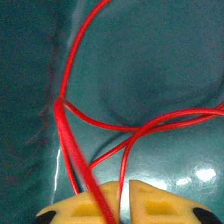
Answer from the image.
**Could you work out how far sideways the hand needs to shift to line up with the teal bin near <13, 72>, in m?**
My estimate is 0.050 metres to the left.

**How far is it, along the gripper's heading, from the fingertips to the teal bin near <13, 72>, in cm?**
About 1.5 centimetres.

